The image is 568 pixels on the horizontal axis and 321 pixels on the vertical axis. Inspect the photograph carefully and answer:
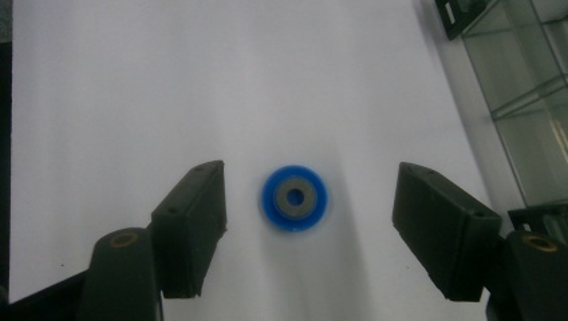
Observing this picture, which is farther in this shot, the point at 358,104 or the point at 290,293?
the point at 358,104

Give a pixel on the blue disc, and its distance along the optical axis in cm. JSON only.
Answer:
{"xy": [295, 198], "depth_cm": 13.2}

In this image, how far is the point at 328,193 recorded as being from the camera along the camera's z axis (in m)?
0.136

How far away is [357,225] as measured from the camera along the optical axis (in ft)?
0.438

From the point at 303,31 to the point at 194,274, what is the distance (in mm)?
133

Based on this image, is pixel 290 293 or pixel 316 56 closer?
pixel 290 293

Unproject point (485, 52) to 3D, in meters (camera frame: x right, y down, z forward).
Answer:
(0.099, -0.053, 0.141)

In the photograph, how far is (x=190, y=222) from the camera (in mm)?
67

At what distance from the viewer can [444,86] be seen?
0.494 feet

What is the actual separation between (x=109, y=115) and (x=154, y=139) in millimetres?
26

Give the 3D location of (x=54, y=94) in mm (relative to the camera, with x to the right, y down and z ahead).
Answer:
(-112, -32, 141)

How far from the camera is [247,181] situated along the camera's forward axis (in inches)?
5.37

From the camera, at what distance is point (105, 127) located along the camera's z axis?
0.455 feet

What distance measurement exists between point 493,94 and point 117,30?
0.633 feet

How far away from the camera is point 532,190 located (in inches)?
5.15

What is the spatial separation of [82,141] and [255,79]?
0.087 metres

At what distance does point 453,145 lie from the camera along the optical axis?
144 millimetres
